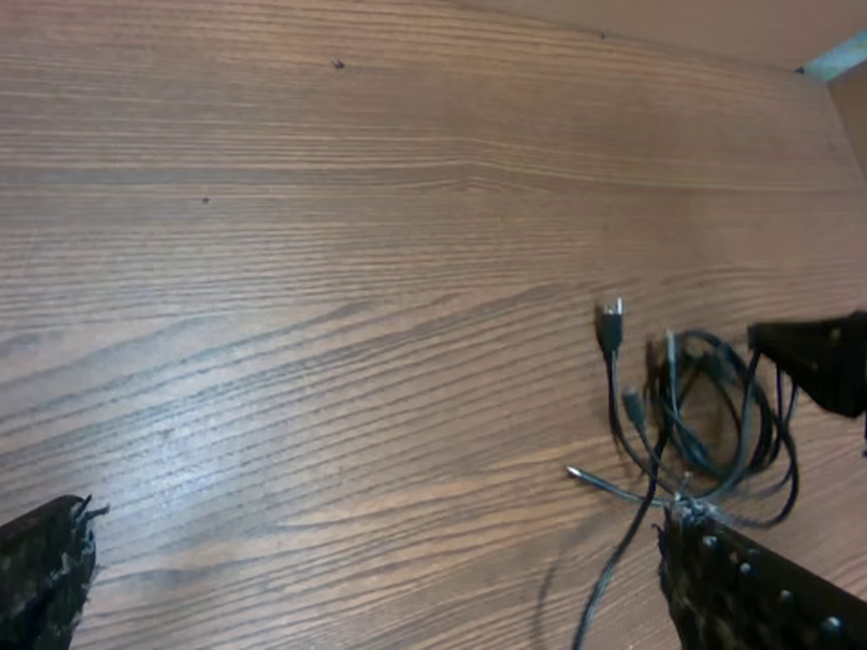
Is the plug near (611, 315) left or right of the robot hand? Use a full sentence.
Aligning the TCP with the plug near (611, 315) requires a shift to the right.

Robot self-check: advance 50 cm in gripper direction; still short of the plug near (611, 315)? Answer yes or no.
no

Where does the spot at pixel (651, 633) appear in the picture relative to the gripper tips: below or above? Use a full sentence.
The spot at pixel (651, 633) appears below the gripper tips in the picture.

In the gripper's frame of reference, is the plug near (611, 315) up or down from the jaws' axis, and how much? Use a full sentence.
The up/down move of the end effector in its own frame that lines it up with the plug near (611, 315) is 12.9 cm down.

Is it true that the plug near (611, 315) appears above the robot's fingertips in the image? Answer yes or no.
Yes.

